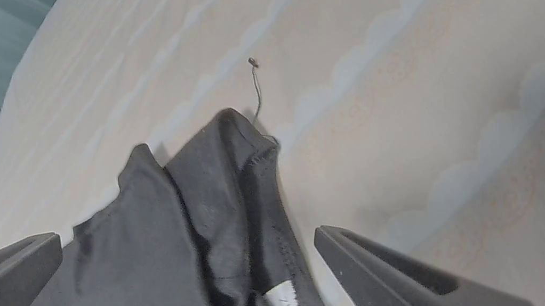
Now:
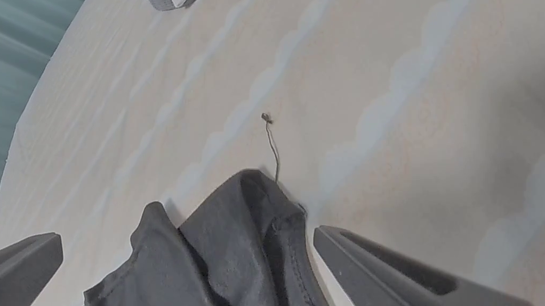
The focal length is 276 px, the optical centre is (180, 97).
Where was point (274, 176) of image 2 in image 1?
[255, 113]
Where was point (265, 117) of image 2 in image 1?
[252, 61]
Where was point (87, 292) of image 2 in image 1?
[76, 228]
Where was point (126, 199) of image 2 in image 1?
[118, 137]
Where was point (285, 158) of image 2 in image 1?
[266, 98]
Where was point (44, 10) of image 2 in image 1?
out of view
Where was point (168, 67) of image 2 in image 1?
[167, 16]
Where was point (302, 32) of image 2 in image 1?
out of view
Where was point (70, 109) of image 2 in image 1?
[70, 56]
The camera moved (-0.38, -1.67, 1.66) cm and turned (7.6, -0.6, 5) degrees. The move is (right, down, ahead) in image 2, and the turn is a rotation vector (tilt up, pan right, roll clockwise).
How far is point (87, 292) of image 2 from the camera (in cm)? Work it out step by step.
Match in image 1: (76, 228)
Lens distortion: too large to triangulate
Depth ≈ 22.9 cm
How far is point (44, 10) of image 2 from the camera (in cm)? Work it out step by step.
Match in image 1: out of view, so can't triangulate
Depth ≈ 142.6 cm
